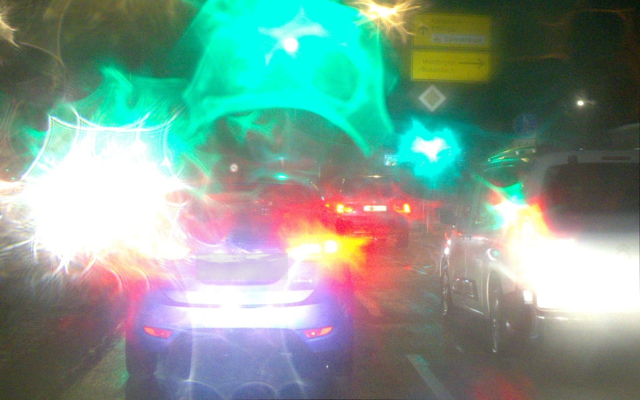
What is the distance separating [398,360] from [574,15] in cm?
2425

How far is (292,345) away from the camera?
7.88 metres

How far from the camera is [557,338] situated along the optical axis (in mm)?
8792

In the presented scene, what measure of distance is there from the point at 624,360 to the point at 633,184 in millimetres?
1363

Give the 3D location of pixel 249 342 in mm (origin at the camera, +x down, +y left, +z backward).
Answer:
(1001, 472, -7866)

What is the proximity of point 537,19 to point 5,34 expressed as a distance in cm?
2724

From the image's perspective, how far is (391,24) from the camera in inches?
1280

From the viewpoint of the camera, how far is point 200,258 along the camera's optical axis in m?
7.92

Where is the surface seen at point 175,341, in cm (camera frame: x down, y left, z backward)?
(101, 99, -792)

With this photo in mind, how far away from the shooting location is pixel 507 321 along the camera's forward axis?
8886 millimetres

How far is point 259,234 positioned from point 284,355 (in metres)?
0.86

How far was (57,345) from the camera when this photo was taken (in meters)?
9.62

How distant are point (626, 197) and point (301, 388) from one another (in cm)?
300

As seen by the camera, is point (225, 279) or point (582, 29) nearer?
point (225, 279)

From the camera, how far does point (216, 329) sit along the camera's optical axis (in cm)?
787

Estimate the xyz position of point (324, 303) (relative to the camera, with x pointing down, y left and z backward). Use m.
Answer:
(0.74, -0.04, -7.95)

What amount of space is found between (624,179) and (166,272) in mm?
3614

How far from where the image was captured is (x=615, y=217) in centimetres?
879

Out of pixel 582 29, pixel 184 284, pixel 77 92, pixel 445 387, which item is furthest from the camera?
pixel 77 92

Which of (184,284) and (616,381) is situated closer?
(184,284)

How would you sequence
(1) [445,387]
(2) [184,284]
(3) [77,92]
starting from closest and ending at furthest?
(2) [184,284], (1) [445,387], (3) [77,92]

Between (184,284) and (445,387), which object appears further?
(445,387)

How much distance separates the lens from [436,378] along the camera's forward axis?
8.72 meters
